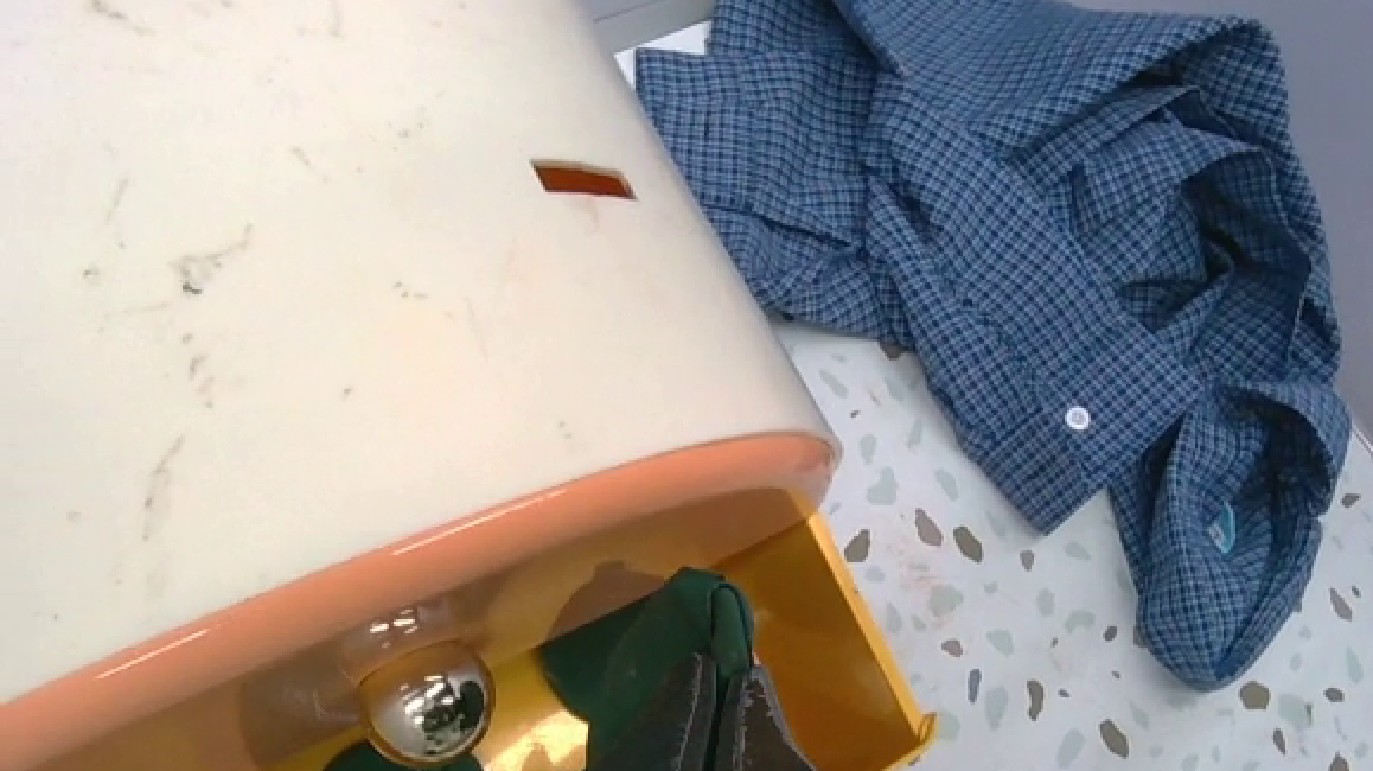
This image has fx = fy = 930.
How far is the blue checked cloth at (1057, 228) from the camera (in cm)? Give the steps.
Physical size ≈ 24.4 cm
Endpoints: (926, 375), (1246, 19)
Size in pixels = √((1246 − 926)² + (375 − 19)²) = 479 px
Distance from the camera = focal length × physical size ÷ size in pixels = 930 × 24.4 ÷ 479 = 47.4 cm
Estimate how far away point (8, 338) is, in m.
0.122
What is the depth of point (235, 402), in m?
0.125
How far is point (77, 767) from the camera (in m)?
0.125
